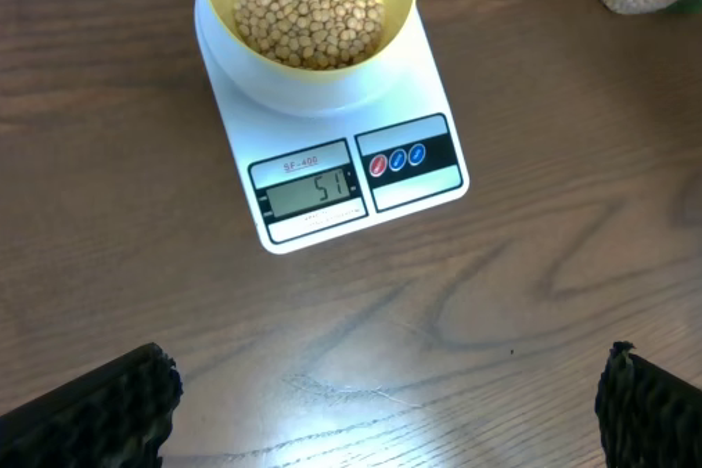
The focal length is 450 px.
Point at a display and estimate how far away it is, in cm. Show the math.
Location: (308, 193)
Edge pixels: (271, 203), (345, 182)
Span in the image = sqrt((345 - 271)^2 + (203 - 182)^2) = 77 px
True span: about 5.1 cm
Distance = focal length * true span / span in the image = 450 * 5.1 / 77 = 29.8 cm
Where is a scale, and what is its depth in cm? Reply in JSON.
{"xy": [351, 165], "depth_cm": 30.7}
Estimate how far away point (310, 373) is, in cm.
30.7
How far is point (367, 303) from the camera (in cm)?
32.0
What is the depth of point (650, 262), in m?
0.370
